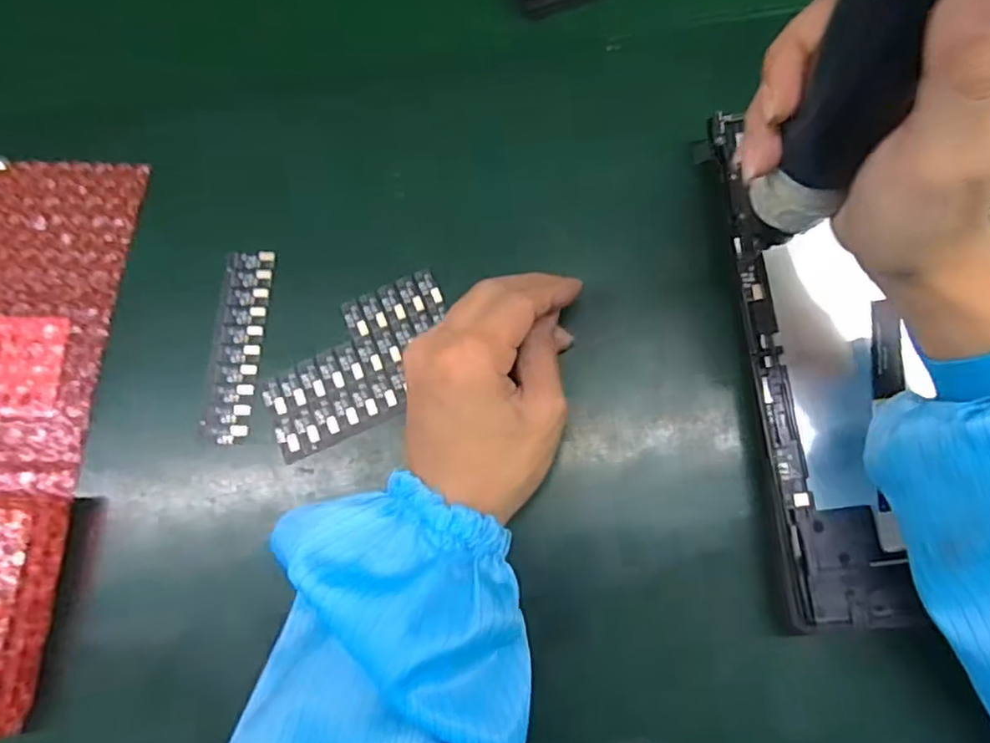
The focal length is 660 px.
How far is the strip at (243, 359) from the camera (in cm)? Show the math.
Edges: (251, 253), (224, 446)
Actual size ~ 9.9 cm
Size in pixels = sqrt((251 - 224)**2 + (446 - 253)**2) = 195 px
Distance from the camera = focal length * actual size / size in pixels = 660 * 9.9 / 195 = 33.5 cm
